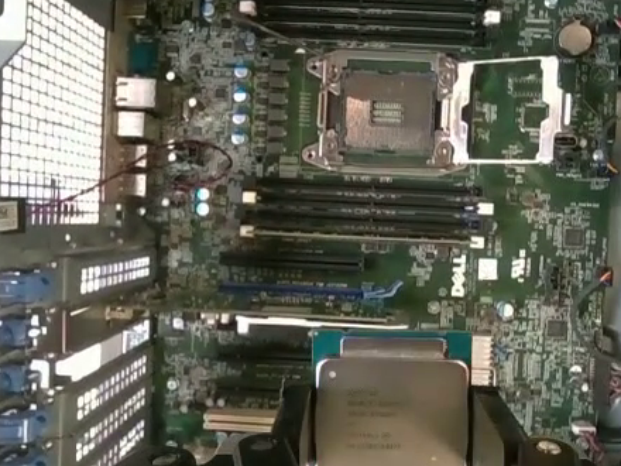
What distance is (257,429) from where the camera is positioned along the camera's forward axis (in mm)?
350

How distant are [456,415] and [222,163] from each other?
0.247m

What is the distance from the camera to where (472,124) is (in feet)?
1.133

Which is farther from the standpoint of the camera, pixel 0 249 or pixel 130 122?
pixel 130 122

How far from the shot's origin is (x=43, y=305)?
25.6cm

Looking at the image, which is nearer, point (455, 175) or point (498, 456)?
point (498, 456)

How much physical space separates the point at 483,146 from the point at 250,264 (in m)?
0.165

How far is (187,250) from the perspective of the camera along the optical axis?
36.5cm

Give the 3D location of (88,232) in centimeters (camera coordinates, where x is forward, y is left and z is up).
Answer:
(31.6, 12.2, 0.0)

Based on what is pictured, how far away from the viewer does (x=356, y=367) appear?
0.157 m

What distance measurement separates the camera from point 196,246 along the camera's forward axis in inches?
14.36

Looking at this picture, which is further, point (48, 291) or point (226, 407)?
point (226, 407)

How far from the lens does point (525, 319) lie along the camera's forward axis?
34.9 cm

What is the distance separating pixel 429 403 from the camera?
6.10 inches

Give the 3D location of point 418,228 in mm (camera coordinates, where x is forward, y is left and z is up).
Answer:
(350, -69, 3)

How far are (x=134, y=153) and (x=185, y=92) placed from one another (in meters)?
0.051

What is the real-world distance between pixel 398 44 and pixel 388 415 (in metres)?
0.260

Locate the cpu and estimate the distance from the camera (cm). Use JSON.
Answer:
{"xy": [393, 438], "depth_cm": 15.6}
